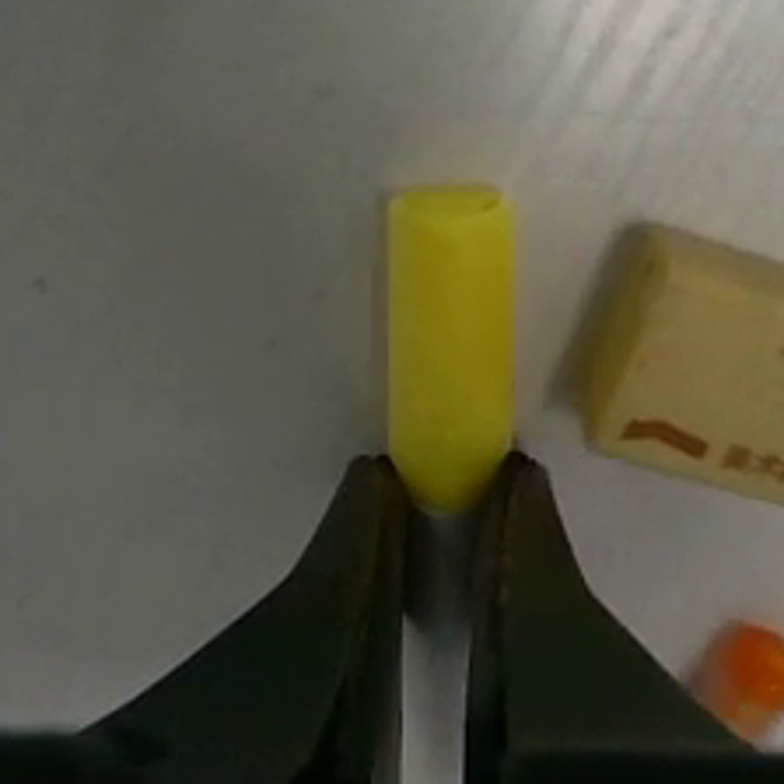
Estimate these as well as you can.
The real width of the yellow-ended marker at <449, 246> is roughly 1.2 cm.
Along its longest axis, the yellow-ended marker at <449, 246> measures 3.3 cm.
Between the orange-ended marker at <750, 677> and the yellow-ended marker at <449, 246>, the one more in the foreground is the yellow-ended marker.
